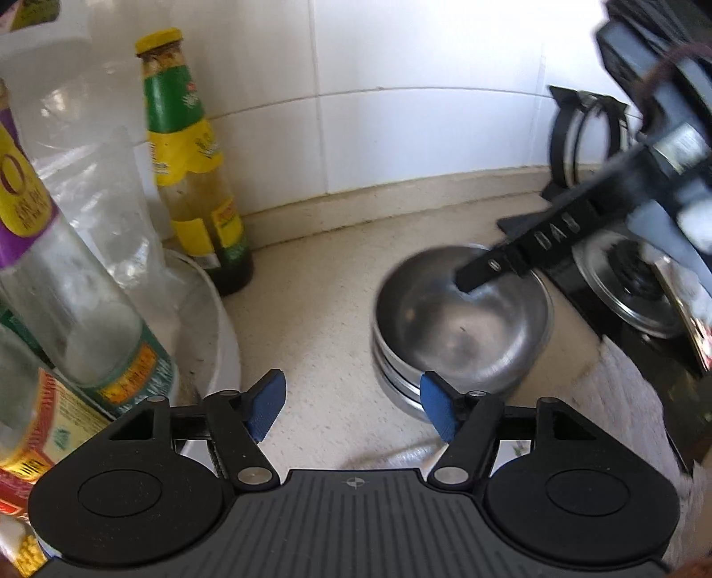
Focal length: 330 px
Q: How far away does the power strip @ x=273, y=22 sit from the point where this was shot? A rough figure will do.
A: Not in frame.
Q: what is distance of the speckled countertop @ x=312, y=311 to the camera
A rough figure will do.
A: 0.32 metres.
